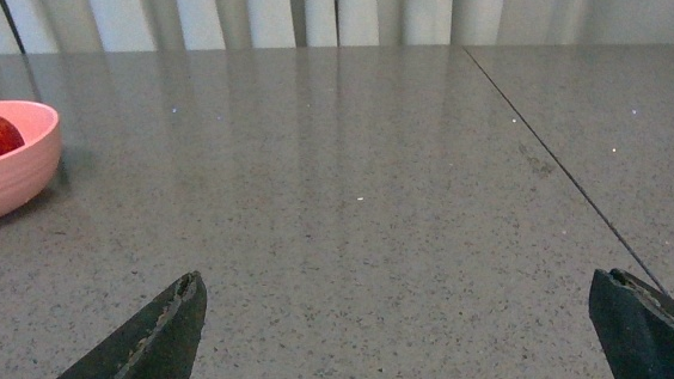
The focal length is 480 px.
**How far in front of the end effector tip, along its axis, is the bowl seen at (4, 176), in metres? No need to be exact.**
0.19 m.

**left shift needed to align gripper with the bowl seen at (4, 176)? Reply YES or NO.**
YES.

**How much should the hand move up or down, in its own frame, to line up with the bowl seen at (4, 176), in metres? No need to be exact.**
Down by 0.09 m.

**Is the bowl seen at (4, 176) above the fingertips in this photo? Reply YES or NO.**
YES.

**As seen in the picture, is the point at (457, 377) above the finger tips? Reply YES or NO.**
NO.

